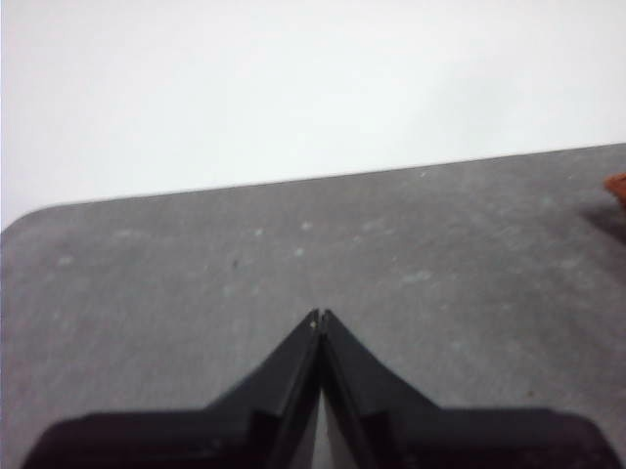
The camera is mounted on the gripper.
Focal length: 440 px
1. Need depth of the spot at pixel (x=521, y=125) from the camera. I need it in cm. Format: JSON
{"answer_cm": 75.4}
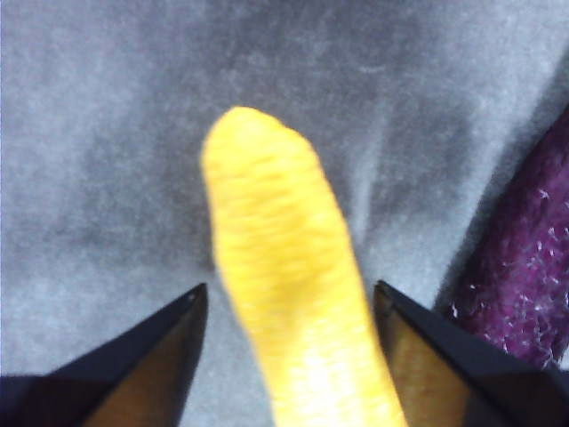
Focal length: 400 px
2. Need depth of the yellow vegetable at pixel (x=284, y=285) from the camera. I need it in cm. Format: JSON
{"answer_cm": 11.5}
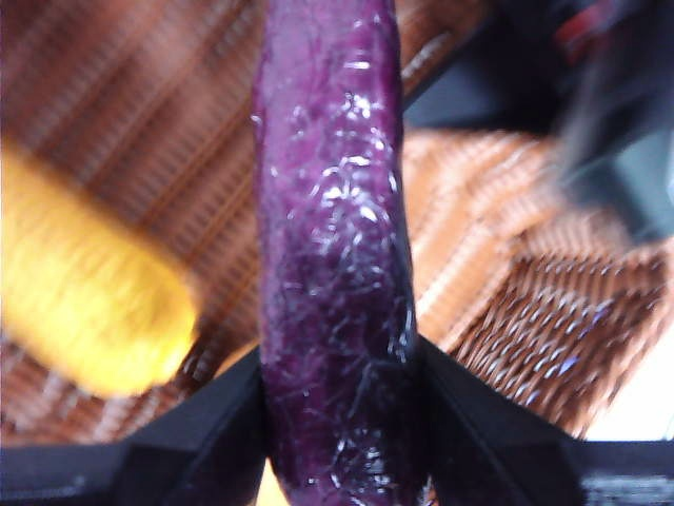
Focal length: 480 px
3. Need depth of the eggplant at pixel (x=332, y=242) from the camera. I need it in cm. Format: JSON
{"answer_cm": 9.0}
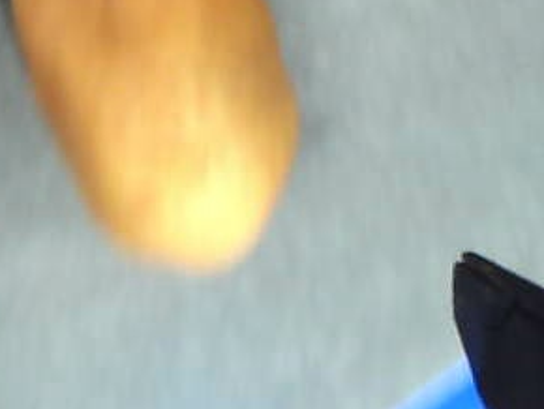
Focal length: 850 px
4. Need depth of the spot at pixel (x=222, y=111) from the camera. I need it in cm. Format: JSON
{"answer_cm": 17.7}
